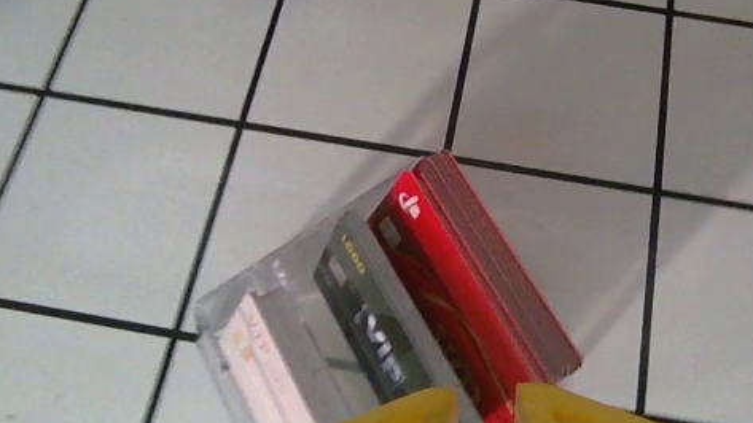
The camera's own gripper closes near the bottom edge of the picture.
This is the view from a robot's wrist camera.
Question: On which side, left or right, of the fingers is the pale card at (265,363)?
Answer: From the hand's current position, the pale card at (265,363) is to the left.

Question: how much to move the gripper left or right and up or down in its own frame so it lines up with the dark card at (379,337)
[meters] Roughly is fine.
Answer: The in-plane displacement from the gripper axis to the dark card at (379,337) amounts to 0.03 meters left and 0.07 meters down.

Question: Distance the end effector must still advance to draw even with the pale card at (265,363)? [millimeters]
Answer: The approach depth from the fingertips to the pale card at (265,363) is about 105 millimeters.

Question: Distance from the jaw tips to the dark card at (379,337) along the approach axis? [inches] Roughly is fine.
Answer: To be level with the dark card at (379,337), the gripper must still advance 4 inches.

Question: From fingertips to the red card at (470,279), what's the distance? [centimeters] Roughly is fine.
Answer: The red card at (470,279) is located 11 centimeters from the end effector's fingertips.

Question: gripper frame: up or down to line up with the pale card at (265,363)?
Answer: In the gripper's frame, the vertical direction toward the pale card at (265,363) is down.

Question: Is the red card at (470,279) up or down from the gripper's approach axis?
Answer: To aim directly at the red card at (470,279), the end effector must shift, in its own frame, down.

